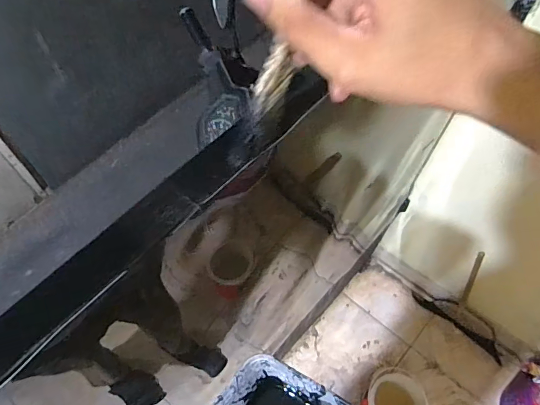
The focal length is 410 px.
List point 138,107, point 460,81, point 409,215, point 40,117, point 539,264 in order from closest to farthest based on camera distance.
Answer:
point 460,81
point 539,264
point 409,215
point 40,117
point 138,107

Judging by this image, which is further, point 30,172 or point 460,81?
point 30,172

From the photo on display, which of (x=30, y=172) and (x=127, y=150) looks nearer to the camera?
(x=30, y=172)

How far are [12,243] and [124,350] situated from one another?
1050 millimetres

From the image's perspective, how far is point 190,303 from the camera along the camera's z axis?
1.304 metres

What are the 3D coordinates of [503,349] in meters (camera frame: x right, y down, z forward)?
(0.879, 0.559, 1.509)

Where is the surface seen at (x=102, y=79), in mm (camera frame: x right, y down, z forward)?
(-807, -574, 2082)

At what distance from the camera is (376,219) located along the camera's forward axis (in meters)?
1.498

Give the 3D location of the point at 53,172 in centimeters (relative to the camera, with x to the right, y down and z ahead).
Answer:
(-99.4, -12.5, 193.0)

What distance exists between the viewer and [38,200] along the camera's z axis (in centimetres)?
192.8

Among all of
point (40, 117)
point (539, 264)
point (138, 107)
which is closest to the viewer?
point (539, 264)

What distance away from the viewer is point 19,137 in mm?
1730

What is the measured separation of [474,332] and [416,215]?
20.92 inches

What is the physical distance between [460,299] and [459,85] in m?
1.501

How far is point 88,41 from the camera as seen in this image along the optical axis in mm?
1887

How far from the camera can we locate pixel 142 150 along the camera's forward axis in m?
2.427

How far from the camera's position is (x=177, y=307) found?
128.9 centimetres

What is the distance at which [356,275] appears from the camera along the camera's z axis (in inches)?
66.85

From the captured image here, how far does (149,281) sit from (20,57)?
1.004m

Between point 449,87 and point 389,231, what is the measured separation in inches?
56.47

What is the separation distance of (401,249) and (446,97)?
1.458 meters

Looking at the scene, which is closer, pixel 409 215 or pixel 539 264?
pixel 539 264

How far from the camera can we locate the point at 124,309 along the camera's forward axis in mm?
1233
